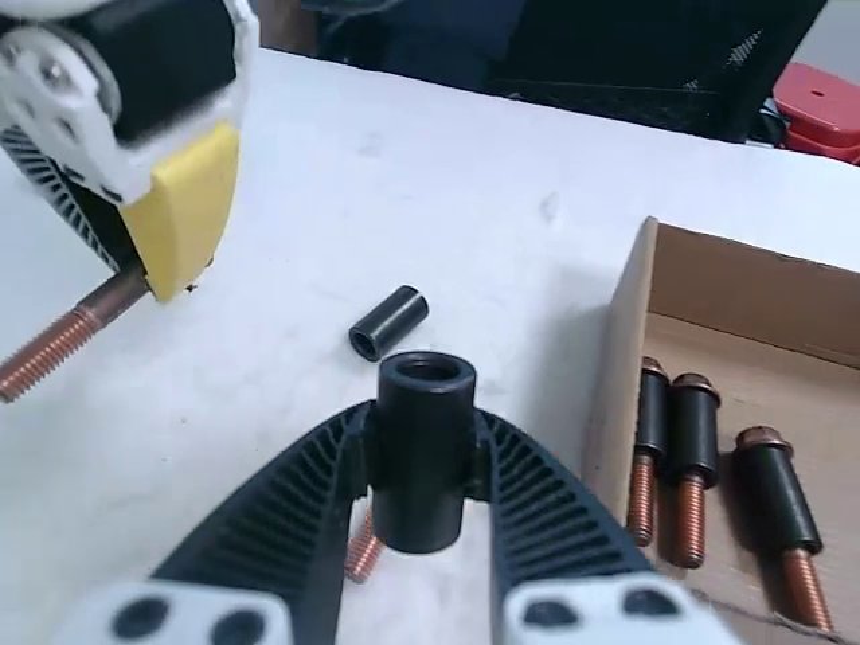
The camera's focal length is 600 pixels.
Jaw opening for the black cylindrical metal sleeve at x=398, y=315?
17 millimetres

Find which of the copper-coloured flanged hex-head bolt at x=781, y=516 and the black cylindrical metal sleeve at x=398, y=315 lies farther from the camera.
the black cylindrical metal sleeve

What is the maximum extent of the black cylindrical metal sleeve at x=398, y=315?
37 millimetres

